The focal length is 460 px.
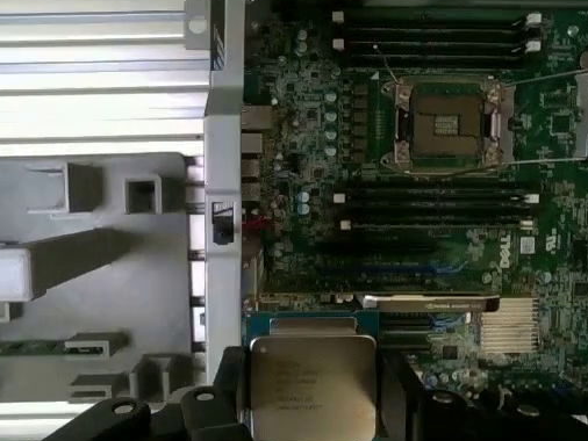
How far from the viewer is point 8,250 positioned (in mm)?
232

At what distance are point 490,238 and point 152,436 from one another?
0.336 m

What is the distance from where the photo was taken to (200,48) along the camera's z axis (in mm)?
223

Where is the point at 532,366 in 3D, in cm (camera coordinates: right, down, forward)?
(19.6, 12.0, 38.0)

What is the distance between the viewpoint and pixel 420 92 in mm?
362

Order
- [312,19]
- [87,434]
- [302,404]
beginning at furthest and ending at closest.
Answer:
[312,19], [302,404], [87,434]

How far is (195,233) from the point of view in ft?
1.247

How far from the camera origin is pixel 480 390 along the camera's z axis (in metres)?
0.380

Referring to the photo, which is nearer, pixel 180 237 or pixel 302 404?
pixel 302 404

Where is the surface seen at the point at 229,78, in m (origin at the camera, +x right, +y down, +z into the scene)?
(-0.032, -0.070, 0.224)

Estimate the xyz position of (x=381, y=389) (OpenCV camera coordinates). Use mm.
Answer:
(26, 51, 138)

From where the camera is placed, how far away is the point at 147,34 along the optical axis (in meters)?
0.367

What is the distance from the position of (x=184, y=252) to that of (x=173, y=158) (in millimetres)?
78

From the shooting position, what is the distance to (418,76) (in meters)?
0.360

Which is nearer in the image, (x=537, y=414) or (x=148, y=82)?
(x=537, y=414)

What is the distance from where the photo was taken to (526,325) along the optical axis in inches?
14.54

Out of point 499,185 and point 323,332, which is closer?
point 323,332

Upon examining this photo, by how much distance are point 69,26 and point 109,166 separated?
0.120 meters

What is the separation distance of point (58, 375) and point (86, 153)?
0.615ft

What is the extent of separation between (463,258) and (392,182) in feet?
0.278

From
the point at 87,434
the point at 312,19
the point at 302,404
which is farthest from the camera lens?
the point at 312,19

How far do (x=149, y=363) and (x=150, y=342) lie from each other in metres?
0.021

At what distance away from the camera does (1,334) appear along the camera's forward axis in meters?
0.371
